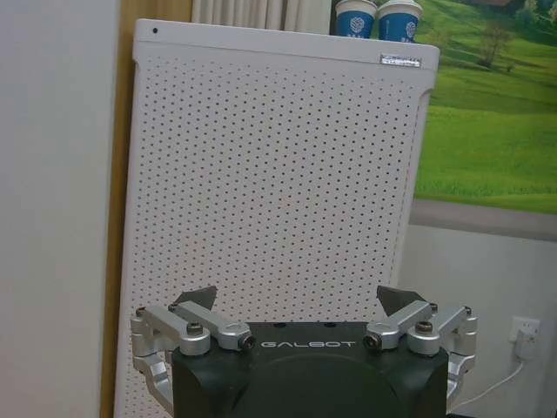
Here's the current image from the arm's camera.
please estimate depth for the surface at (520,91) 102.4 centimeters
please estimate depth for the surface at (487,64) 102.4 centimeters
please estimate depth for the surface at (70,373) 71.6 centimeters
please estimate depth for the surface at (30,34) 63.1 centimeters
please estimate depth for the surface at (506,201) 106.7 centimeters
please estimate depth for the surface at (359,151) 61.9 centimeters
